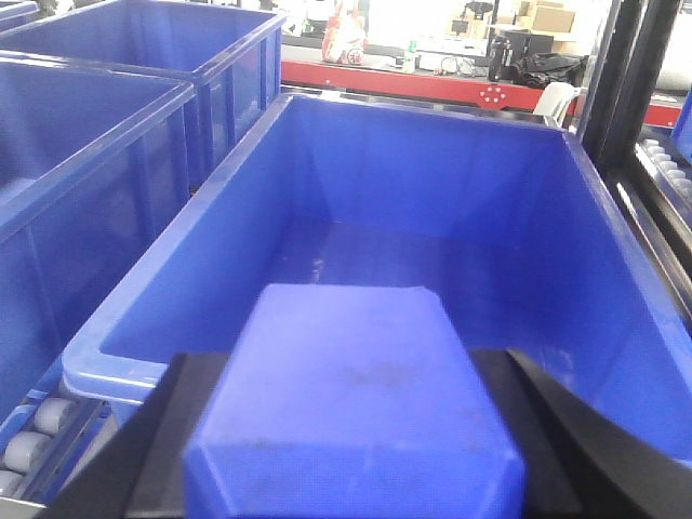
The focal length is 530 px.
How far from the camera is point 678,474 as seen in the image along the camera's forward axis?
71mm

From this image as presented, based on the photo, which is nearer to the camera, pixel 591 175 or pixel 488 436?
pixel 488 436

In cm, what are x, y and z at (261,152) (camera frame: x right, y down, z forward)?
(-8.5, -9.0, 53.8)

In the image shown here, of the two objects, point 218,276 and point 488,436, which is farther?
point 218,276

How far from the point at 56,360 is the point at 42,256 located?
103mm

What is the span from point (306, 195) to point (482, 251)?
23.6 centimetres

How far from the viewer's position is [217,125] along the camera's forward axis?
79.1cm

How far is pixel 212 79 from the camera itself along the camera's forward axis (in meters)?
0.71

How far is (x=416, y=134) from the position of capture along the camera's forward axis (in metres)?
0.64

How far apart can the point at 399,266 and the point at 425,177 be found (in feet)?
0.39

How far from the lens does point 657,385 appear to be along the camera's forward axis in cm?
32.5

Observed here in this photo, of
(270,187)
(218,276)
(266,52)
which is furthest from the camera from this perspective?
(266,52)

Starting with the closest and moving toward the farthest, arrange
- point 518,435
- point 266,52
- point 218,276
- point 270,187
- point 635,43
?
point 518,435, point 218,276, point 270,187, point 635,43, point 266,52

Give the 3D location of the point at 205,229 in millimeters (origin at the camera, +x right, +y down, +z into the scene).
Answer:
(-108, -9, 417)

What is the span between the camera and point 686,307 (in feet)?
2.02

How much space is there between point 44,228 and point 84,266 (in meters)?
0.08

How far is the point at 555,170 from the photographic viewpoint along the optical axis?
595 mm

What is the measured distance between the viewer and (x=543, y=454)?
81 millimetres

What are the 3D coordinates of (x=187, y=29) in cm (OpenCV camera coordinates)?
(-29.8, -40.2, 102.0)

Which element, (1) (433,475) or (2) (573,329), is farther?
(2) (573,329)

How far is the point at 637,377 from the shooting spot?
0.35m

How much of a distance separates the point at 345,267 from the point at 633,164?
22.88 inches
